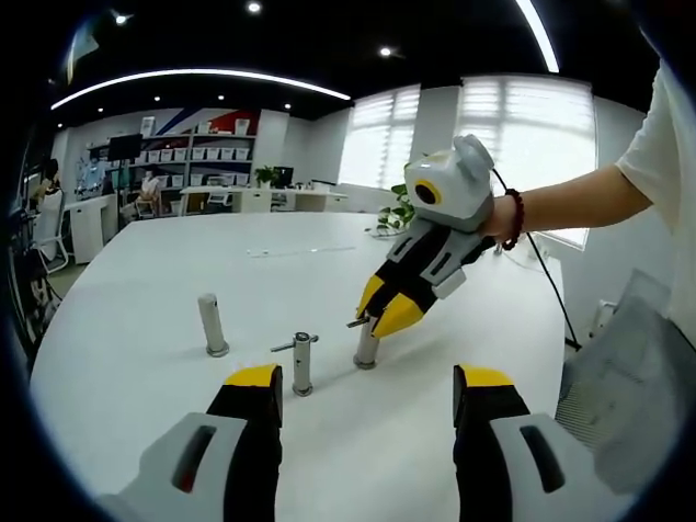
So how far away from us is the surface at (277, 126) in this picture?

About 472.1 cm.

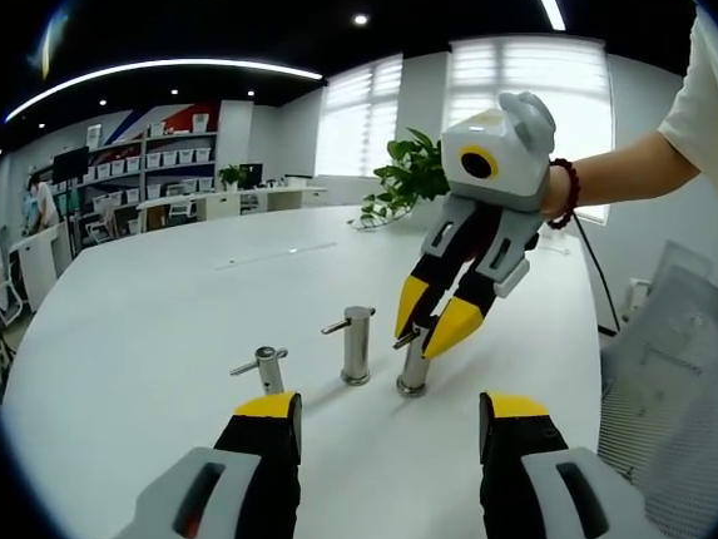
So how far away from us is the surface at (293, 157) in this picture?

About 480.6 cm.

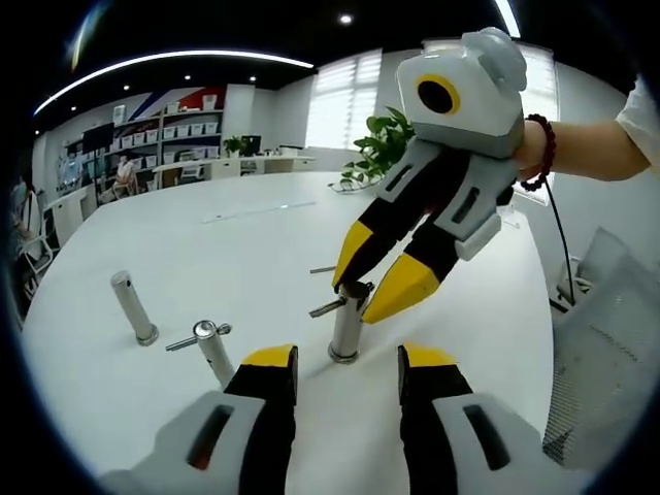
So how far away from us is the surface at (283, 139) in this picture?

About 461.2 cm.

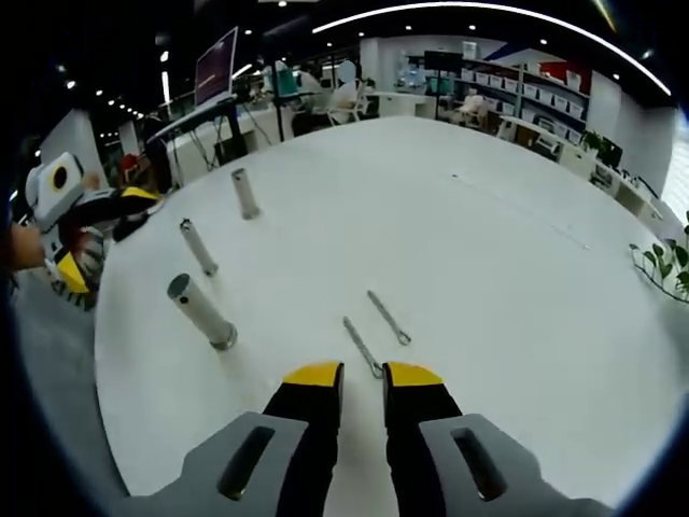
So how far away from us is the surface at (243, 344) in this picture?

About 14.8 cm.

